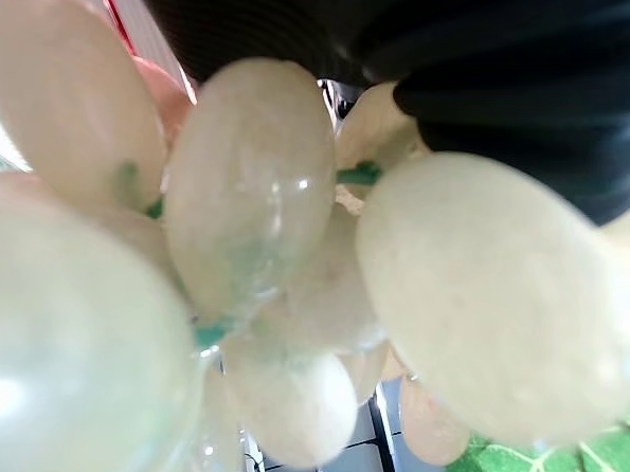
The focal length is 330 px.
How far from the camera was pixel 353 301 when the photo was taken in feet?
0.218

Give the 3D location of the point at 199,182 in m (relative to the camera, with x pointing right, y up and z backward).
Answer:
(-0.021, 0.009, -0.060)

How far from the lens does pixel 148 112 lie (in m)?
0.065

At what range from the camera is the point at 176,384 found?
6.2 cm

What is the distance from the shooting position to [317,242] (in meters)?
0.066

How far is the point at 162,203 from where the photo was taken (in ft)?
0.222

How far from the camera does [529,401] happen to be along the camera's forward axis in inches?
1.87

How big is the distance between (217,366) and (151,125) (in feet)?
0.170

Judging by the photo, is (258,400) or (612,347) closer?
(612,347)

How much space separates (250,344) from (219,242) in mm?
25

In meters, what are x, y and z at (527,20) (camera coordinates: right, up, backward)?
(0.026, 0.026, -0.043)

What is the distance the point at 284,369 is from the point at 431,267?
3.9 centimetres

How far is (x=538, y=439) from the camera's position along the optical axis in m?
0.049

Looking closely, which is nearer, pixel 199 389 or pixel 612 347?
pixel 612 347

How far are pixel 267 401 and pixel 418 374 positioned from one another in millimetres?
34

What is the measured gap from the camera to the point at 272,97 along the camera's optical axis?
60 mm

